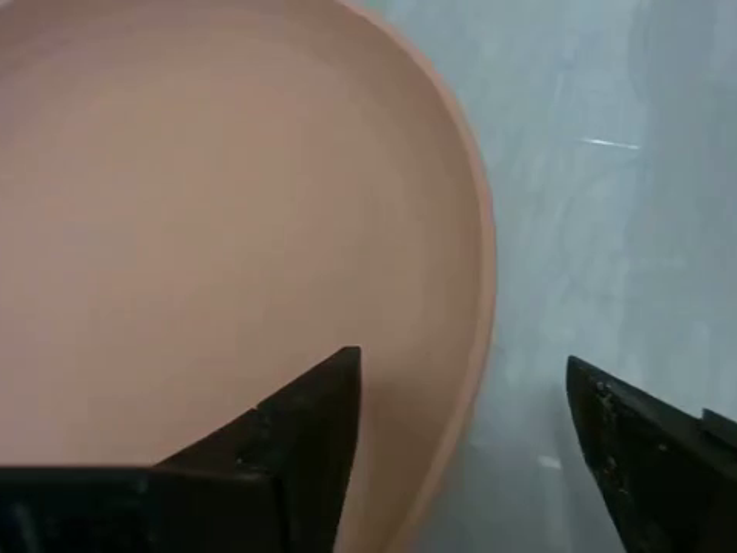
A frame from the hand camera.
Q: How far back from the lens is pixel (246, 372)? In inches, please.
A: 5.0 in
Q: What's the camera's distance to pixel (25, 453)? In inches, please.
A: 5.2 in
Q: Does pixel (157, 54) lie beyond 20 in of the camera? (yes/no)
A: No
